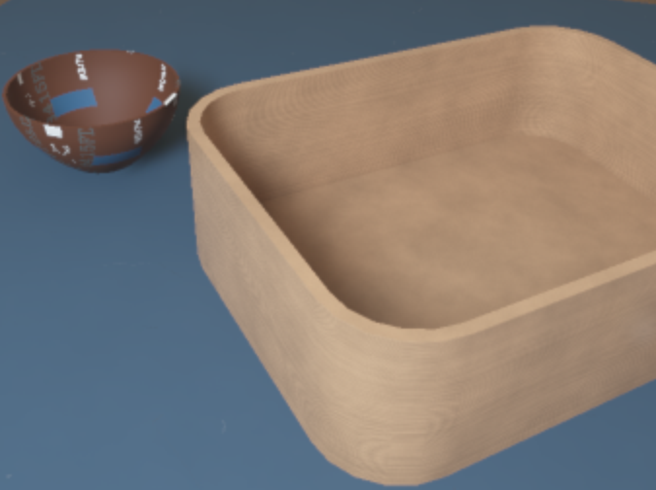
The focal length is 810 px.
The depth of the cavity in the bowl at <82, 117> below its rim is 3 inches.
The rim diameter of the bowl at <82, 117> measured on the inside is 6 inches.
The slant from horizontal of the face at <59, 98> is 59 deg.
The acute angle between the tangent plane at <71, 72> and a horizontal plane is 73 deg.
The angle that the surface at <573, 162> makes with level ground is 1 deg.
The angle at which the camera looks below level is 38 deg.
